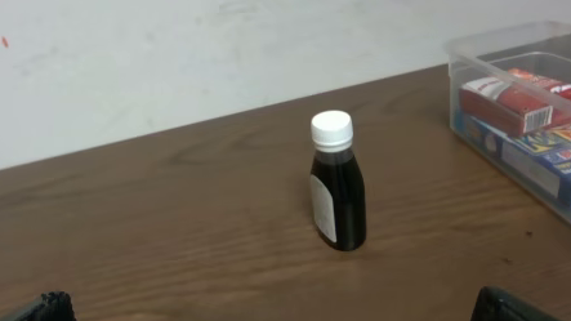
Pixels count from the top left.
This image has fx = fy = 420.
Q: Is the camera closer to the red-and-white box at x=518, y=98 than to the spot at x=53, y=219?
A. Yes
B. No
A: A.
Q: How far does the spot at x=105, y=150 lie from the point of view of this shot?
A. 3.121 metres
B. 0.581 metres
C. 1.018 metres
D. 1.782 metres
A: B.
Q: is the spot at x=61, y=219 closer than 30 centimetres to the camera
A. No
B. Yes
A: A.
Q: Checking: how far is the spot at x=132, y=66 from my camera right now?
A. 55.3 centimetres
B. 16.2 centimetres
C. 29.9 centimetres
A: A.
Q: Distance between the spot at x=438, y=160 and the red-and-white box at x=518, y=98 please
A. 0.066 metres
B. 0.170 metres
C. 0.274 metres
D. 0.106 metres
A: D.
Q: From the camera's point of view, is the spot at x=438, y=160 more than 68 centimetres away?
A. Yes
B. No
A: B.
